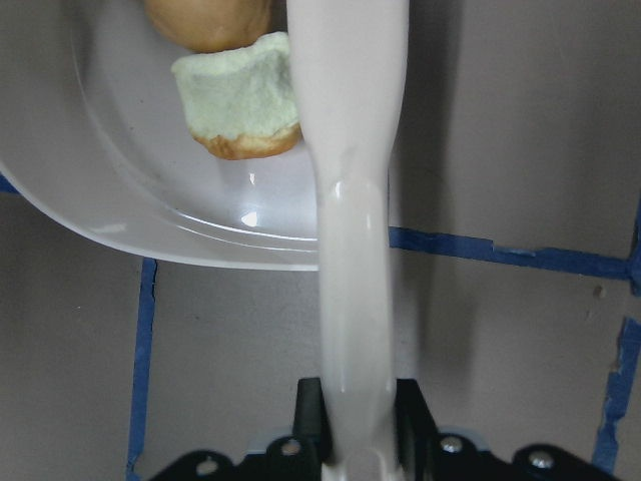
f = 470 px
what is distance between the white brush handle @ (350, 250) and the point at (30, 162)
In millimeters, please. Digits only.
154
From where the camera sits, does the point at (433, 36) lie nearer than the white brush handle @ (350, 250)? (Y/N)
N
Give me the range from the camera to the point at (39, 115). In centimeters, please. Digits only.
21.4
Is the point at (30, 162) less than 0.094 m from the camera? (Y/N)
N
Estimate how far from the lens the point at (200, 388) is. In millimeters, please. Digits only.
257
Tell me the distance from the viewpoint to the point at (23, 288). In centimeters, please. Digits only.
27.9
